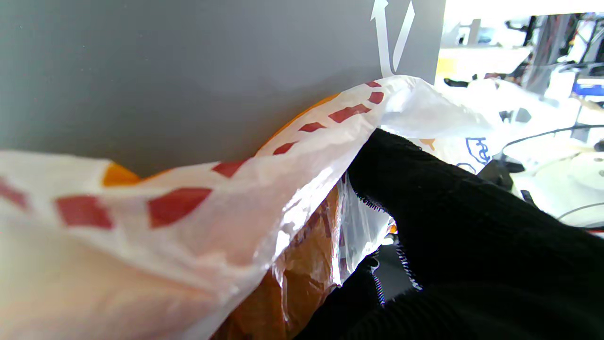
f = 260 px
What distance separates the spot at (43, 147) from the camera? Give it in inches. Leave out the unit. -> 2.0
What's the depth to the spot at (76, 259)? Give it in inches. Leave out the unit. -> 1.9
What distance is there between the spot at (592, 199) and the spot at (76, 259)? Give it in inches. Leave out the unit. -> 15.7
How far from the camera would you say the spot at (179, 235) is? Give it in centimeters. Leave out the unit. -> 5.3
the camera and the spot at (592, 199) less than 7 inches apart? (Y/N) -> N
